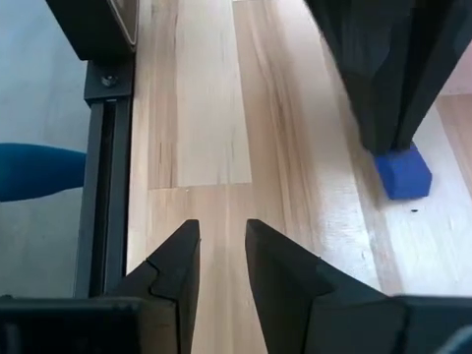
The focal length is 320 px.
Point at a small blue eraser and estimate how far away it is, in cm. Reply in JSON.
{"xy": [404, 173], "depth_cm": 12.6}
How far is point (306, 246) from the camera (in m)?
0.127
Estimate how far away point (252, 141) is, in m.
0.148
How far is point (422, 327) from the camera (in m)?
0.035
